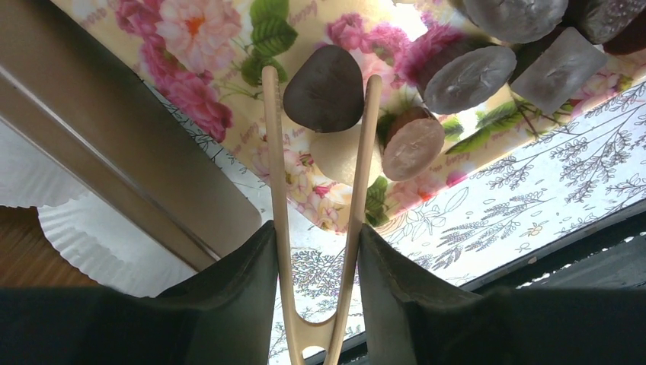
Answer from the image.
How far off is the chocolate near (324, 90) from whoever took this picture? Use m. Just the number. Answer: 0.119
teleop here, will the chocolate near (324, 90) fit between the pads at 0.01 m open? Answer: No
Please report the distance between the lens and the flower-patterned tray near (198, 45). Use m. Just the number. Answer: 0.129
